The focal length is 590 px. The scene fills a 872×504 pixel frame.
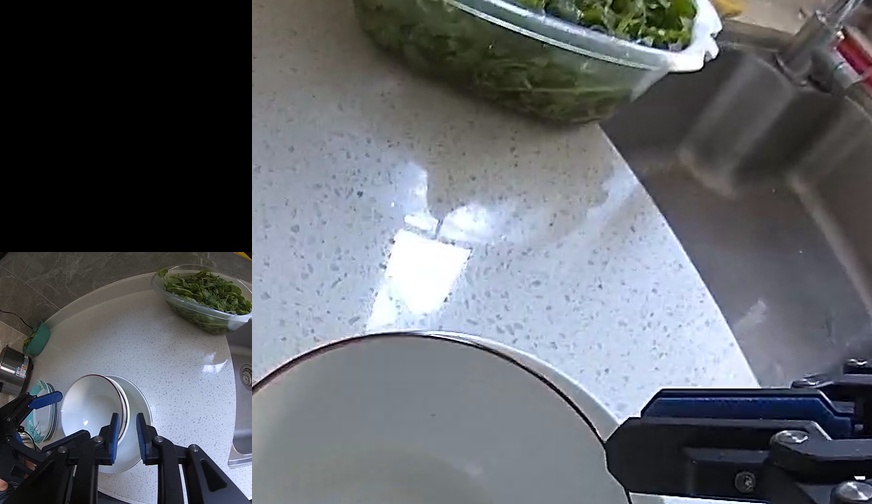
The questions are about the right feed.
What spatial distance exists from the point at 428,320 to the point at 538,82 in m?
0.147

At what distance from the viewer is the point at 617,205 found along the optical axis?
317 mm

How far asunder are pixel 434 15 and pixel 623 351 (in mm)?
183

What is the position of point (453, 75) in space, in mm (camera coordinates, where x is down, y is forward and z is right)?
(-99, 314, -54)

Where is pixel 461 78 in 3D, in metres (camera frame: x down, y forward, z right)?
(-0.097, 0.315, -0.050)

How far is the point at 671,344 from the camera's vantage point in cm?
28.6

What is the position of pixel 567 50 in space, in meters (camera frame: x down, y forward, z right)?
(-0.100, 0.281, 0.008)

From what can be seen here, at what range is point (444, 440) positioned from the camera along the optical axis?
6.37 inches

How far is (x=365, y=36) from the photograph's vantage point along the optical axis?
321 mm

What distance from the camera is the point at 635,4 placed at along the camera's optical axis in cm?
32.5

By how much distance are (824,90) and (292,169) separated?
2.526ft

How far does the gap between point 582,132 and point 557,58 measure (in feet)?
0.203

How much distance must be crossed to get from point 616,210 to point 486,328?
11.0 cm

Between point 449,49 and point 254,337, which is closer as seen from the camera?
point 254,337

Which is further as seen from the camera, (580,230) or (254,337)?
(580,230)

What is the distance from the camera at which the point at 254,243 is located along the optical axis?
0.215m

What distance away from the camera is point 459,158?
0.946 feet

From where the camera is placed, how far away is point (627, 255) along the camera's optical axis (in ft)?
0.986

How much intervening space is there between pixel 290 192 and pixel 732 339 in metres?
0.234

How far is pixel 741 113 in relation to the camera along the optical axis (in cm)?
76.4
